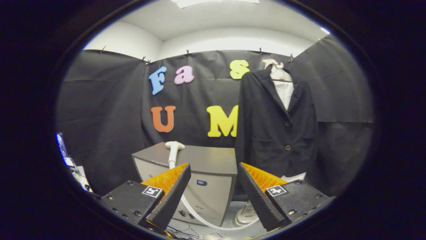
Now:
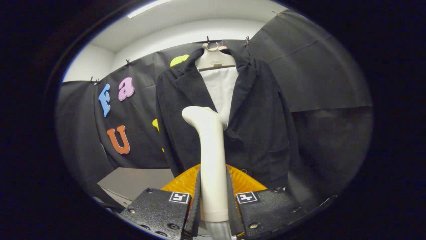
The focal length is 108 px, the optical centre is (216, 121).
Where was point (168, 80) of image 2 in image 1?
[253, 80]
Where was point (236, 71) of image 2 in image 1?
[293, 85]
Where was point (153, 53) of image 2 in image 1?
[213, 51]
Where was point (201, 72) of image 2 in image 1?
[274, 81]
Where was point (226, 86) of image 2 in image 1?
[286, 93]
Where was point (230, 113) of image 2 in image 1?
[288, 109]
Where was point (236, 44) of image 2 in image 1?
[282, 59]
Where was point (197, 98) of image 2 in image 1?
[276, 96]
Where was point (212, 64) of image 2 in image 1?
[279, 77]
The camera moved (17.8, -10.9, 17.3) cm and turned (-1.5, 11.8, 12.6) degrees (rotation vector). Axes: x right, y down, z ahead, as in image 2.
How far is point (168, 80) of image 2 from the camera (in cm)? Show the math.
Match in image 1: (253, 80)
Lens distortion: too large to triangulate
Estimated depth ~ 27.1 cm
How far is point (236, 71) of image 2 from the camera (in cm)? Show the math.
Match in image 1: (293, 85)
Lens distortion: too large to triangulate
Estimated depth ~ 29.0 cm
